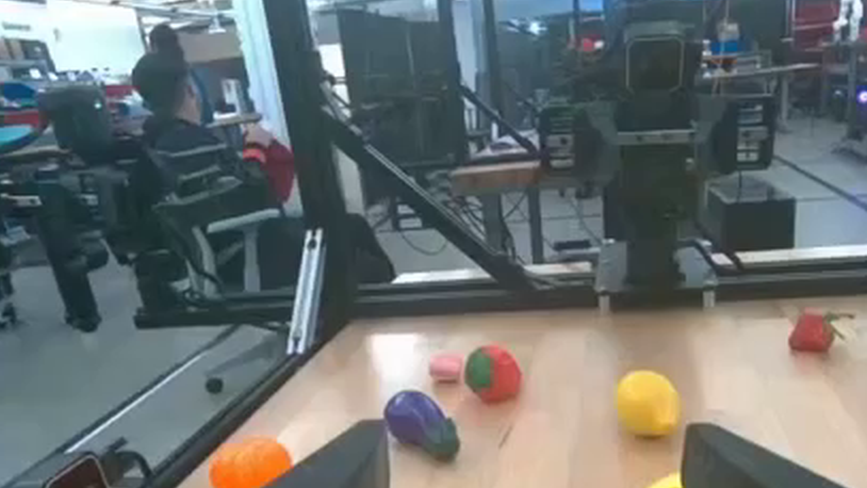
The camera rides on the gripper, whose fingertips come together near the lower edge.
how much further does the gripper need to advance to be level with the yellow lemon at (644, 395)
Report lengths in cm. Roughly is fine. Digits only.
33
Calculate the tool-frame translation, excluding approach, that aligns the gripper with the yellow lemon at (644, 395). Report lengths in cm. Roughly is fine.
10 to the right / 14 down
